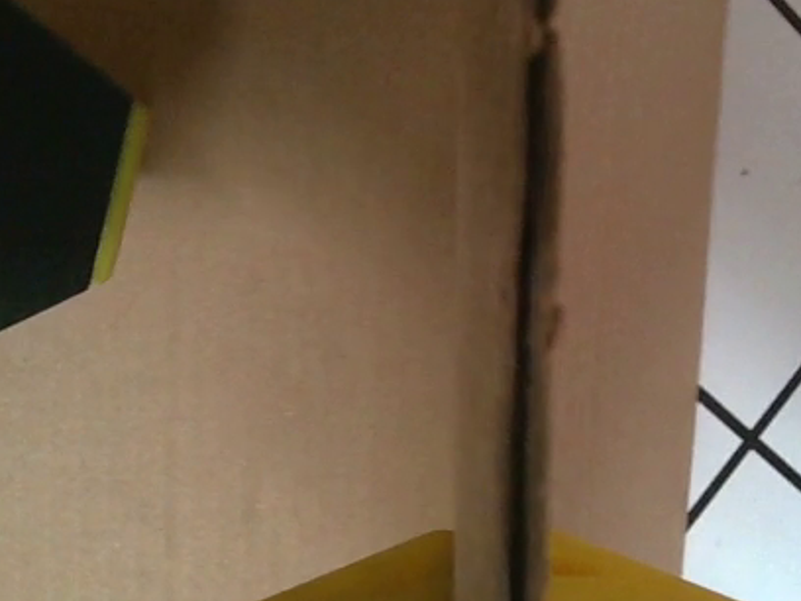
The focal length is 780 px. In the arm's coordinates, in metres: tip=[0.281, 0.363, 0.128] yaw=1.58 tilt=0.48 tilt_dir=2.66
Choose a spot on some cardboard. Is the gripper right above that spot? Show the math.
Cardboard: at (277, 399)
Where the gripper would land: (380, 397)
Offset right in the image: about -0.026 m
Offset up in the image: about 0.001 m
Image right, in the arm's axes = (cos(yaw), sin(yaw)) = (cos(1.58), sin(1.58)) = (-0.009, 1.000)
Image up, in the arm's axes = (-sin(yaw), cos(yaw)) = (-1.000, -0.009)
Move = offset right * image right + offset up * image up = -0.026 * (-0.009, 1.000) + 0.001 * (-1.000, -0.009) = (-0.001, -0.026) m
Goal = tip + move = (0.281, 0.363) + (-0.001, -0.026) = (0.280, 0.337) m
Distance to move = sqrt((-0.001)^2 + (-0.026)^2) = 0.026 m
Lined up (within 0.02 m)? 0.026 >= 0.02, so no
